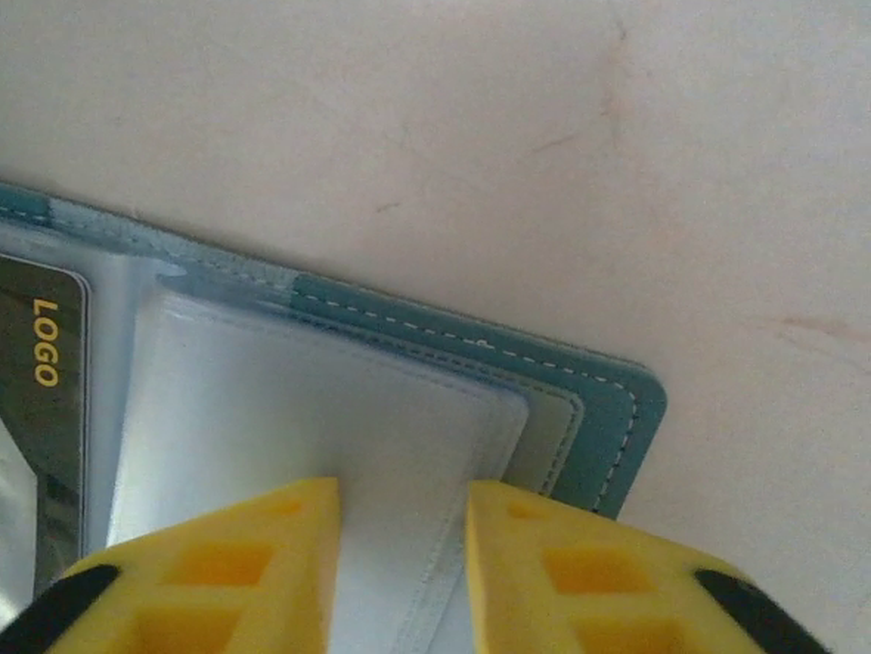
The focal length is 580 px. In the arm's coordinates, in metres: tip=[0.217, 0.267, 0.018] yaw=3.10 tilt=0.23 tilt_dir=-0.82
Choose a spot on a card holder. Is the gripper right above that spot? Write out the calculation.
Card holder: pixel (414, 332)
Where the gripper would land: (406, 498)
Gap right in the image ≈ 0.001 m
Gap up in the image ≈ 0.029 m
Image right, in the arm's axes = (cos(yaw), sin(yaw)) = (cos(3.10), sin(3.10)) = (-0.999, 0.042)
Image up, in the arm's axes = (-sin(yaw), cos(yaw)) = (-0.042, -0.999)
Move = gap right · image right + gap up · image up = 0.001 · (-0.999, 0.042) + 0.029 · (-0.042, -0.999) = (-0.002, -0.029) m
Target = tip + move = (0.217, 0.267) + (-0.002, -0.029) = (0.215, 0.238) m
Length of the move = √((-0.002)² + (-0.029)²) = 0.029 m
Lined up (within 0.02 m)? 0.029 ≥ 0.02, so no
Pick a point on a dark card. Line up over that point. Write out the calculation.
Dark card: pixel (15, 359)
Where the gripper would land: (406, 498)
Gap right in the image ≈ -0.066 m
Gap up in the image ≈ 0.022 m
Image right, in the arm's axes = (cos(yaw), sin(yaw)) = (cos(3.10), sin(3.10)) = (-0.999, 0.042)
Image up, in the arm's axes = (-sin(yaw), cos(yaw)) = (-0.042, -0.999)
Move = gap right · image right + gap up · image up = -0.066 · (-0.999, 0.042) + 0.022 · (-0.042, -0.999) = (0.065, -0.025) m
Target = tip + move = (0.217, 0.267) + (0.065, -0.025) = (0.282, 0.242) m
Length of the move = √(0.065² + (-0.025)²) = 0.070 m
Already lined up (within 0.02 m)? 0.070 ≥ 0.02, so no
